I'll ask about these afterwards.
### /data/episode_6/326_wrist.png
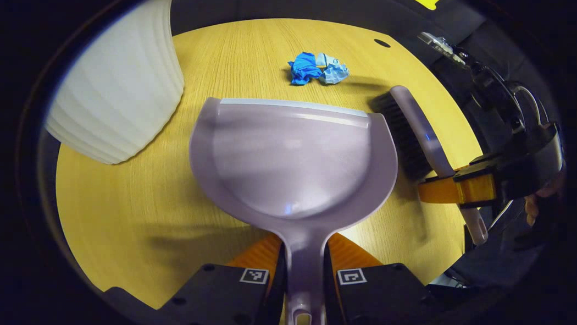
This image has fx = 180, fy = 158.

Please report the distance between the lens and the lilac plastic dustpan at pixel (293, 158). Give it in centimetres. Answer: The lilac plastic dustpan at pixel (293, 158) sits 17.6 centimetres from the camera.
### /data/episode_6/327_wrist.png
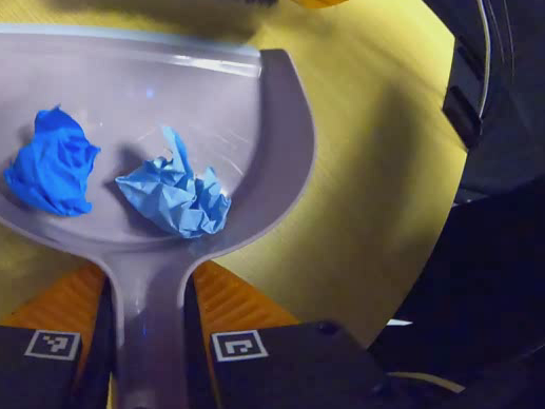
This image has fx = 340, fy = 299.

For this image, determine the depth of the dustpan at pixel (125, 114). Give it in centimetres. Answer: By my estimate, the dustpan at pixel (125, 114) is 16.0 centimetres from the camera.
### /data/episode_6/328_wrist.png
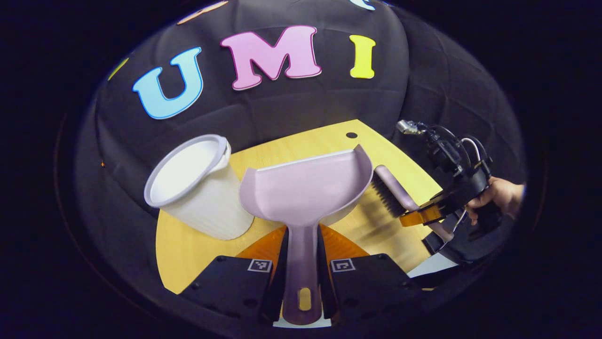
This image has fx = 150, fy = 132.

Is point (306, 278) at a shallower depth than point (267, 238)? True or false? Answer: true
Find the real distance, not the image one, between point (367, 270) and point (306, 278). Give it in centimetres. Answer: The distance of point (367, 270) from point (306, 278) is about 5.5 centimetres.
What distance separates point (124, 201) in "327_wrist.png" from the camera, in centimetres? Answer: The distance from the camera to point (124, 201) in "327_wrist.png" is 15.7 centimetres.
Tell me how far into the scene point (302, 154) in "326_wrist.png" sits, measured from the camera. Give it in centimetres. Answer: Measured from the camera, point (302, 154) in "326_wrist.png" is 17.8 centimetres away.
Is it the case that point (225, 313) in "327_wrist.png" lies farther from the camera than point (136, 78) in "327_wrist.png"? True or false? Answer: false
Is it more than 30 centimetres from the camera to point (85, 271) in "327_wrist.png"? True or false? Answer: false
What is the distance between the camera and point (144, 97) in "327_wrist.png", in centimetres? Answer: The depth of point (144, 97) in "327_wrist.png" is 16.5 centimetres.
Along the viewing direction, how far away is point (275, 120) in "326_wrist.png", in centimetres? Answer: From where the picture was taken, point (275, 120) in "326_wrist.png" is about 18.4 centimetres away.
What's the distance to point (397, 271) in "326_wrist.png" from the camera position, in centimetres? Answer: The distance from the camera to point (397, 271) in "326_wrist.png" is 6.0 centimetres.
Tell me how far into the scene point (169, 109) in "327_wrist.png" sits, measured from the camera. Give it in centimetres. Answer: The distance between the lens and point (169, 109) in "327_wrist.png" is 17.2 centimetres.
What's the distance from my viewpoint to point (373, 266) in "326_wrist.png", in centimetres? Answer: Seen from the camera, point (373, 266) in "326_wrist.png" lies at a depth of 6.9 centimetres.
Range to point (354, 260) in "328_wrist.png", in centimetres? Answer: The camera sees point (354, 260) in "328_wrist.png" at a depth of 7.3 centimetres.
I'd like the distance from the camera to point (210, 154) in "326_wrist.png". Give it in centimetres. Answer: From where the picture was taken, point (210, 154) in "326_wrist.png" is about 16.4 centimetres away.
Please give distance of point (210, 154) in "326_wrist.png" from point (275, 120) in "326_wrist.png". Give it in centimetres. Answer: In the real scene, point (210, 154) in "326_wrist.png" and point (275, 120) in "326_wrist.png" are separated by 7.9 centimetres, point to point.
